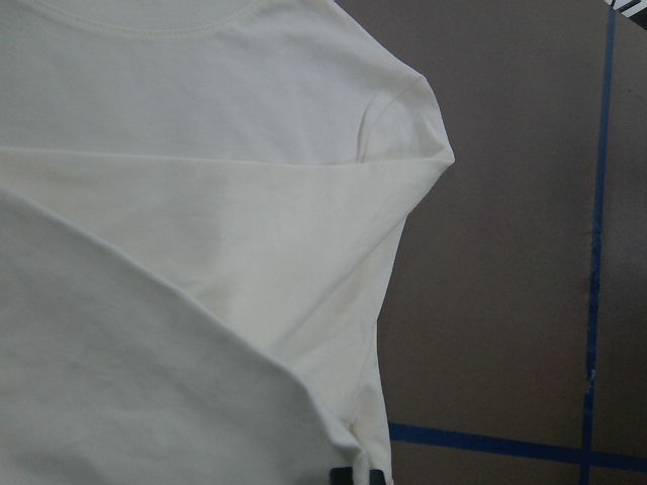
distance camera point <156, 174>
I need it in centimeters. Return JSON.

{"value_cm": 25}

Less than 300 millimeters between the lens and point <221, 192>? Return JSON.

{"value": true}

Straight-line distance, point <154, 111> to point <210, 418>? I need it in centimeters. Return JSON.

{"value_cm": 16}

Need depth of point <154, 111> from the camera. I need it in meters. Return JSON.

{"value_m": 0.25}

